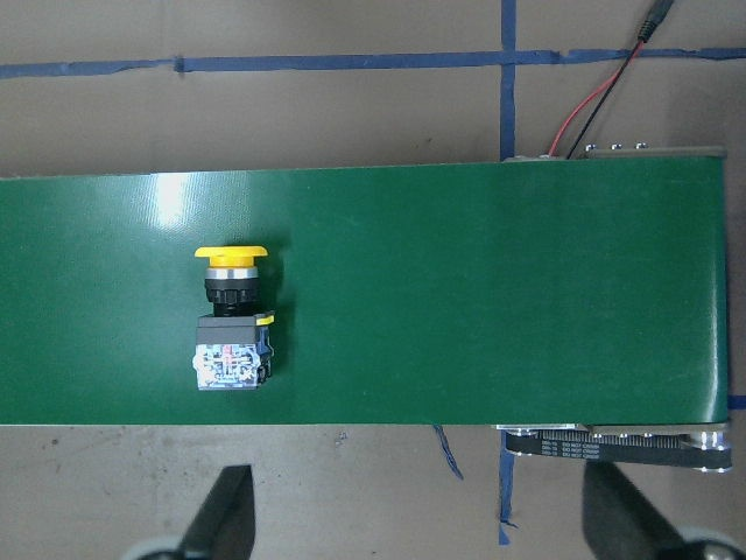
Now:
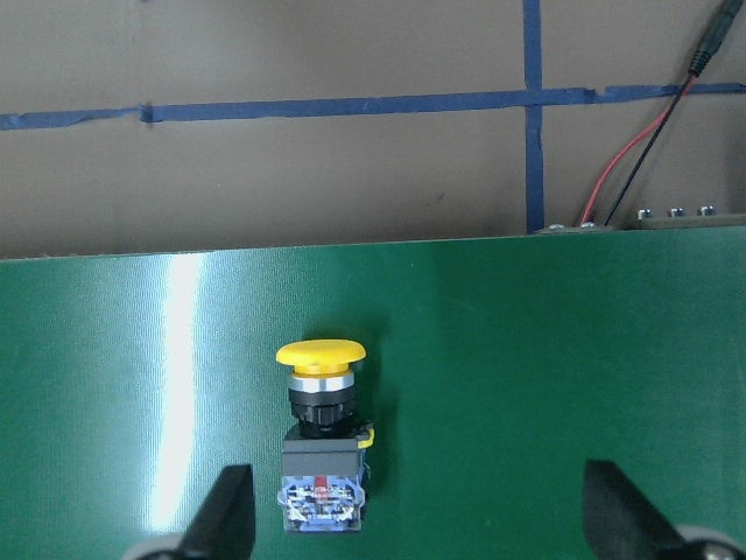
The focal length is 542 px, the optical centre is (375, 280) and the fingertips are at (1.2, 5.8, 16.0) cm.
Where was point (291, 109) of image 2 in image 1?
[304, 63]
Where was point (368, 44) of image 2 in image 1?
[370, 10]
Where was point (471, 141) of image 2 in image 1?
[455, 93]
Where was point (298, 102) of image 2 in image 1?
[310, 57]
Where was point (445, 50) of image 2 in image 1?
[435, 16]
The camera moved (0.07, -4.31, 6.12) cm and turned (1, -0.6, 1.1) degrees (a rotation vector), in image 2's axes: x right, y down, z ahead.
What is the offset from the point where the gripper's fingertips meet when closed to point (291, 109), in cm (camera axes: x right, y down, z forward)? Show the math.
Match in image 1: (304, 63)
Lens distortion: small
With the camera's turn undone = (304, 63) rotated by (-1, 0.6, -1.1) degrees = (306, 76)
Shift in y = 76 - 109 = -33 px
Pixels from centre = 76 - 280 = -204 px
Depth = (focal length * move down - pixels from centre * move ahead) / shift = (542 * (-4.31) - (-204) * 6.12) / (-33) = (-2336.02 - (-1248.48)) / (-33) = -1087.54 / (-33) = 33.0 cm
Right of the camera = (x - centre x) * depth / focal length = (291 - 375) * 33.0 / 542 = -5.1 cm
Down from the camera = (y - centre y) * depth / focal length = (109 - 280) * 33.0 / 542 = -10.4 cm
From the fingertips = (right, down, depth) - fingertips = (-5.1, -10.4, 33.0) - (1.2, 5.8, 16.0) = (-6.3, -16.2, 17.0) cm
Between the fingers? no
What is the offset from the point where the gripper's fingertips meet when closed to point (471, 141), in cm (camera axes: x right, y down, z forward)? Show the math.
Match in image 1: (455, 93)
Lens distortion: small
With the camera's turn undone = (455, 93) rotated by (-1, 0.6, -1.1) degrees = (457, 102)
Shift in y = 102 - 141 = -39 px
Pixels from centre = 102 - 280 = -178 px
Depth = (focal length * move down - pixels from centre * move ahead) / shift = (542 * (-4.31) - (-178) * 6.12) / (-39) = (-2336.02 - (-1089.36)) / (-39) = -1246.66 / (-39) = 32.0 cm
Right of the camera = (x - centre x) * depth / focal length = (471 - 375) * 32.0 / 542 = 5.7 cm
Down from the camera = (y - centre y) * depth / focal length = (141 - 280) * 32.0 / 542 = -8.2 cm
From the fingertips = (right, down, depth) - fingertips = (5.7, -8.2, 32.0) - (1.2, 5.8, 16.0) = (4.5, -14.0, 16.0) cm
Between the fingers? no
